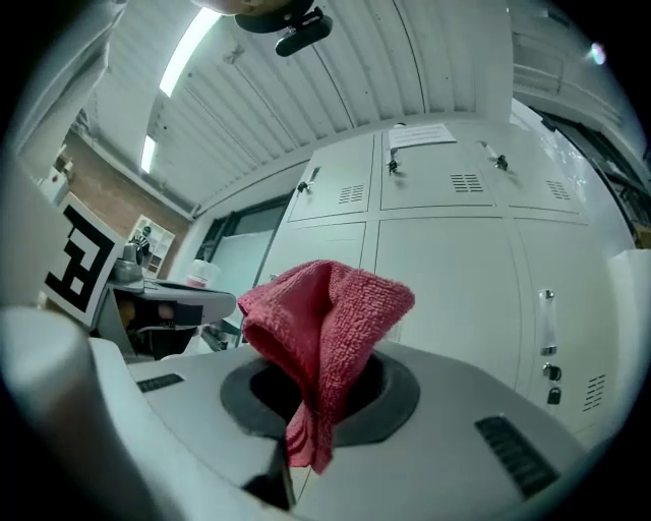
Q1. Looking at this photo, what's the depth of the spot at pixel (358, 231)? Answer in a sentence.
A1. The spot at pixel (358, 231) appears at a camera distance of 33.9 centimeters.

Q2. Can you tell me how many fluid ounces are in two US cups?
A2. Two US cups equal 16 US fluid ounces.

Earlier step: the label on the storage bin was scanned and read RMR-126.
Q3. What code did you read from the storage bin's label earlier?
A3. It was RMR-126.

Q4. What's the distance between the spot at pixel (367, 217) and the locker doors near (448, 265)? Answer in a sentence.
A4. The direct distance between the spot at pixel (367, 217) and the locker doors near (448, 265) works out to 19.7 centimeters.

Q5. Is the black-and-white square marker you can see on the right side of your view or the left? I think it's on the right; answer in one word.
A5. Left

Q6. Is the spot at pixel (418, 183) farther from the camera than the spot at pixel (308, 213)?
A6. Nope

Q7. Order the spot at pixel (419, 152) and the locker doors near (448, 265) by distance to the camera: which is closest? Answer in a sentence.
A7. Looking at the spot at pixel (419, 152) and the locker doors near (448, 265), the camera sits closer to the locker doors near (448, 265).

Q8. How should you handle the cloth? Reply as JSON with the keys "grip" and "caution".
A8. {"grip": "pinch a raised fold of the fabric gently but firmly", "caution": "lift slowly so the hanging end does not snag"}

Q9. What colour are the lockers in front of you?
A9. The lockers are white.

